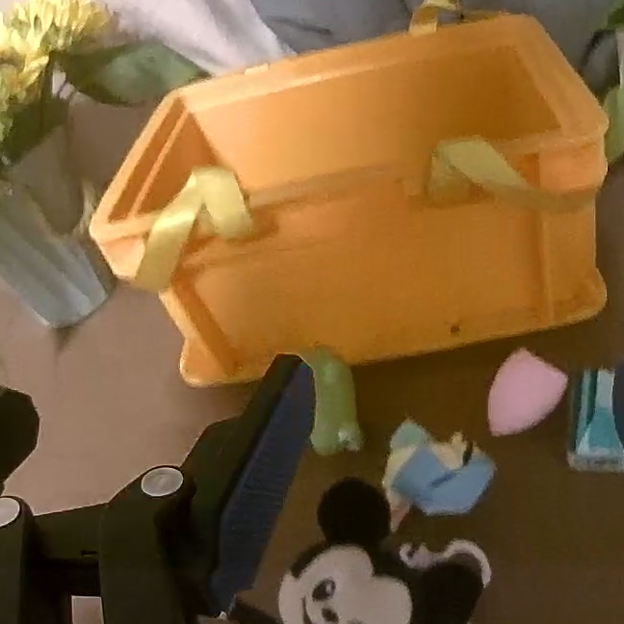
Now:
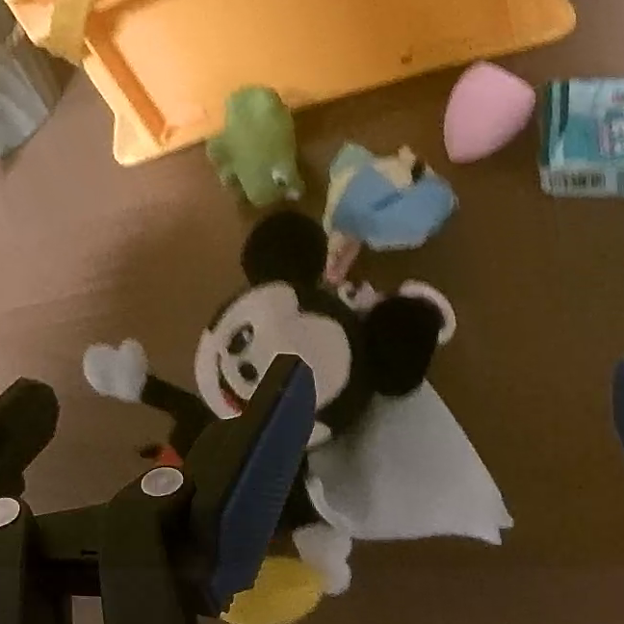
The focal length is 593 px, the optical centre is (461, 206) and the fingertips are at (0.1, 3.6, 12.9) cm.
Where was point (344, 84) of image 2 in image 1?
[400, 347]
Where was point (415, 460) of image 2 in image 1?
out of view
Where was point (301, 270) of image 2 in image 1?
[371, 536]
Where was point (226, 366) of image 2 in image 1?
[311, 608]
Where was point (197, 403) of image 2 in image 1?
out of view
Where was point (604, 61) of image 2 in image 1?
out of view
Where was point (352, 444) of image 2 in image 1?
out of view
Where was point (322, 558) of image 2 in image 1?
out of view
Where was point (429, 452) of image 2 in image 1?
out of view
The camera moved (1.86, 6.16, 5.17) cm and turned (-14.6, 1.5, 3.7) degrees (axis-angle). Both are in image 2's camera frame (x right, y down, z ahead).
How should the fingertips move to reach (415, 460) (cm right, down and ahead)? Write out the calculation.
In image 1: out of view, so can't triangulate
Depth by eye ≈ 18.1 cm
Right of the camera ≈ -1.5 cm
Down from the camera ≈ 8.3 cm
From the fingertips = (right, down, depth) - fingertips = (-1.5, 8.3, 18.1) - (0.1, 3.6, 12.9) = (-1.6, 4.7, 5.2) cm
Would the fingertips close on that exact spot? no
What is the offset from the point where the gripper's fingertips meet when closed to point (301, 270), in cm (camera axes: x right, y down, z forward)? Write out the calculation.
In image 1: (371, 536)
Lens distortion: too large to triangulate
Depth by eye ≈ 20.9 cm
Right of the camera ≈ -5.8 cm
Down from the camera ≈ 2.3 cm
From the fingertips = (right, down, depth) - fingertips = (-5.8, 2.3, 20.9) - (0.1, 3.6, 12.9) = (-5.9, -1.3, 8.0) cm
Would the fingertips close on that exact spot? no
